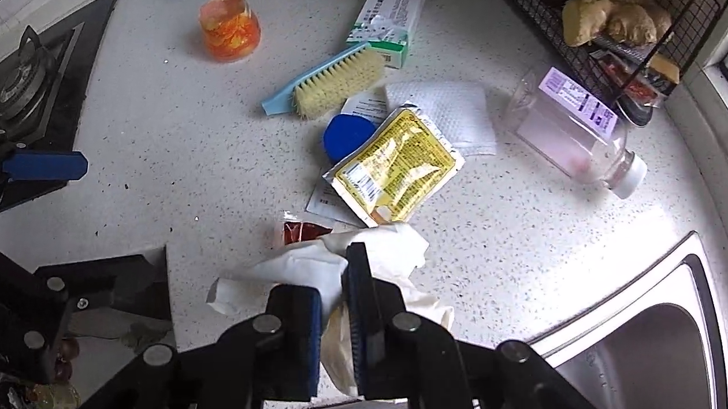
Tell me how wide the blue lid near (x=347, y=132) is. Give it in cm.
4.2 centimeters
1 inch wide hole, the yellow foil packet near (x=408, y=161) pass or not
no
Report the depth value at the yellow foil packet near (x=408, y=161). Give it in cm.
26.7 centimeters from the camera.
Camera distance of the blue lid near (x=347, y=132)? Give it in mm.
Its depth is about 280 millimeters.
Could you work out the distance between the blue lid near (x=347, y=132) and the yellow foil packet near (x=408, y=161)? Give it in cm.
Estimated: 5.4 centimeters.
